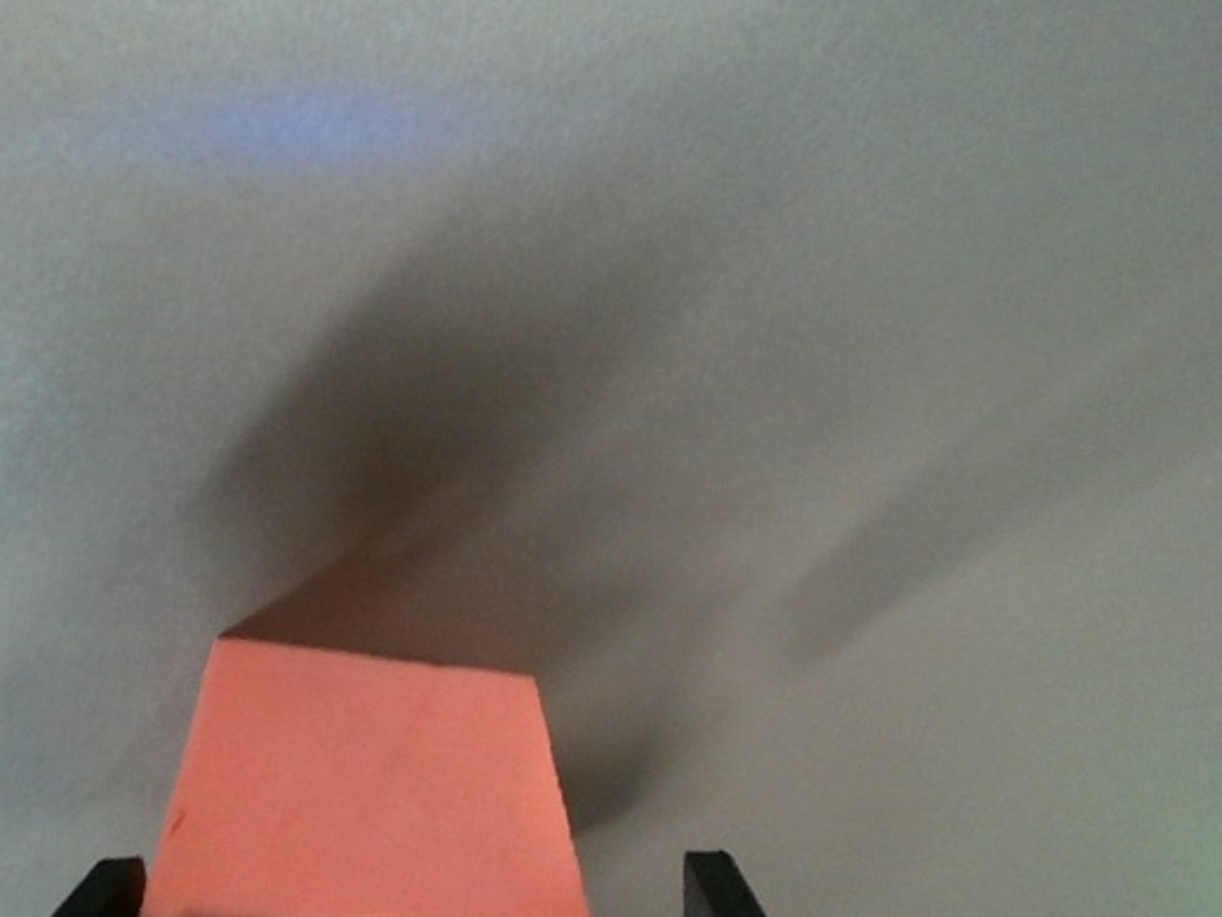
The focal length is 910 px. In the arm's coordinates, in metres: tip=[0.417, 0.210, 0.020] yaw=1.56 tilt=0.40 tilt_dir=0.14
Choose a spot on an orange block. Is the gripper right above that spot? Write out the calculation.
Orange block: pixel (360, 887)
Going straight down, the gripper lands at: (420, 866)
Error right in the image ≈ -0.007 m
Error up in the image ≈ 0.032 m (measured parallel to the ground, though from here the point appears below the landing spot)
Image right, in the arm's axes = (cos(yaw), sin(yaw)) = (cos(1.56), sin(1.56)) = (0.011, 1.000)
Image up, in the arm's axes = (-sin(yaw), cos(yaw)) = (-1.000, 0.011)
Move = error right · image right + error up · image up = -0.007 · (0.011, 1.000) + 0.032 · (-1.000, 0.011) = (-0.032, -0.007) m
Goal = tip + move = (0.417, 0.210) + (-0.032, -0.007) = (0.385, 0.203) m
Length of the move = √((-0.032)² + (-0.007)²) = 0.033 m
Lined up (within 0.02 m)? 0.033 ≥ 0.02, so no
